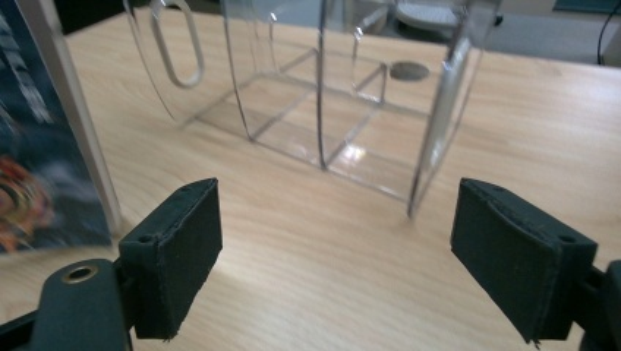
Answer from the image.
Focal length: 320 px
please estimate depth for the point at (49, 29)
Tell me briefly. Answer: Its depth is about 151 millimeters.
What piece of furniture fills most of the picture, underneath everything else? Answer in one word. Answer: Table
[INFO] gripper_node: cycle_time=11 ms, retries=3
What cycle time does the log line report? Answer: 11 ms
distance camera the magazine at (44, 145)
Tell me briefly. Answer: Maybe 180 millimeters.
From where the camera stands, is the point at (358, 180) or the point at (465, 129) closer? Tell me briefly. Answer: The closer one is the point at (358, 180).
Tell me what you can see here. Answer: Two dark gripper fingers are open over a light wooden table, with a clear plastic divided holder ahead and a dark, book-like item with a picture on it standing at the left.
which is deeper the point at (460, 328) or the point at (352, 205)
Tell me briefly. Answer: It would be the point at (352, 205).
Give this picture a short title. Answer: Clear Organizer on a Wooden Table
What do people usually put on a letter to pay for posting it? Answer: A postage stamp
